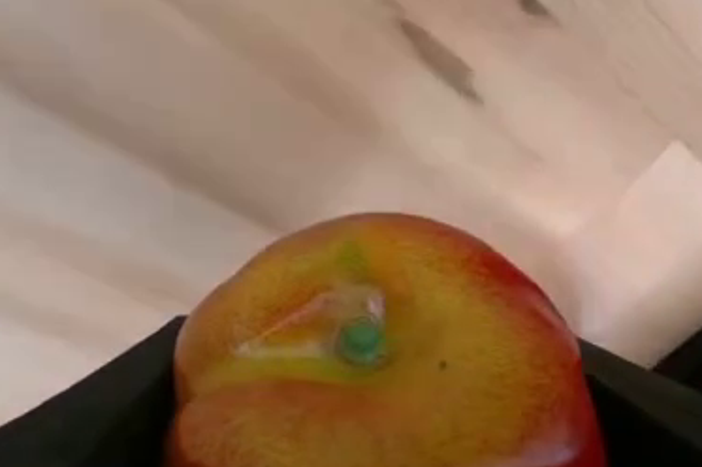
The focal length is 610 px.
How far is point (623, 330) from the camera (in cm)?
18.2
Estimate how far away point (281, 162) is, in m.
0.124
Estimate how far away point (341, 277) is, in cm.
7.8
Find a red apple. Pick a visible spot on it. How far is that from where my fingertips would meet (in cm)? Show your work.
Where the fingertips would meet: at (364, 336), depth ≈ 10.9 cm
Red apple: at (381, 400), depth ≈ 6.8 cm
Forward = object depth - fingertip depth = 6.8 - 10.9 = -4.1 cm
Right of the fingertips ≈ -0.2 cm
Down from the fingertips ≈ 0.0 cm
Straight-line distance = √(forward² + right² + down²) = √((-4.1)² + (-0.2)² + 0.0²) = 4.1 cm
